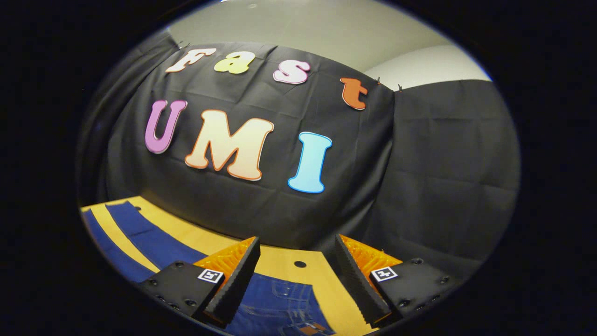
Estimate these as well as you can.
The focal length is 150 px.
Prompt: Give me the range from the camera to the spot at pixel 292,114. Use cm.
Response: Around 78.4 cm.

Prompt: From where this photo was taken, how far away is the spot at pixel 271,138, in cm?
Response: I'd estimate 74.9 cm.

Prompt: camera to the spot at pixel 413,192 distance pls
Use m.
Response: Somewhere near 0.686 m.

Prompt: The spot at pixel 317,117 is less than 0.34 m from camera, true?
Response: no

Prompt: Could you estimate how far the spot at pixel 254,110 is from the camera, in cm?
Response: It's roughly 73.8 cm from the lens.

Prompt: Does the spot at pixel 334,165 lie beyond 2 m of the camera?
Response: no

